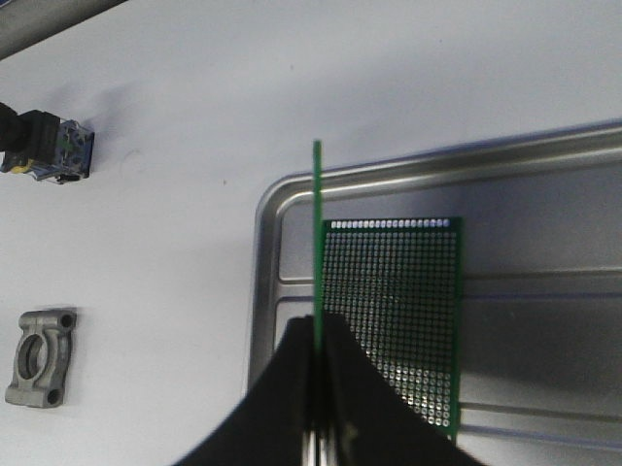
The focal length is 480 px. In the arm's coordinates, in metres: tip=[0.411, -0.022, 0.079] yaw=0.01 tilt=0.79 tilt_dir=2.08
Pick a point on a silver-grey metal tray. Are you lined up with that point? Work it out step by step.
Silver-grey metal tray: at (536, 199)
Spot straight below the gripper: (405, 360)
Gap right in the image ≈ 0.053 m
Gap up in the image ≈ 0.054 m
Image right, in the arm's axes = (cos(yaw), sin(yaw)) = (cos(0.01), sin(0.01)) = (1.000, 0.010)
Image up, in the arm's axes = (-sin(yaw), cos(yaw)) = (-0.010, 1.000)
Move = gap right · image right + gap up · image up = 0.053 · (1.000, 0.010) + 0.054 · (-0.010, 1.000) = (0.052, 0.055) m
New position = tip + move = (0.411, -0.022) + (0.052, 0.055) = (0.463, 0.033) m
Distance to move = √(0.052² + 0.055²) = 0.076 m
Lined up (within 0.02 m)? 0.076 ≥ 0.02, so no
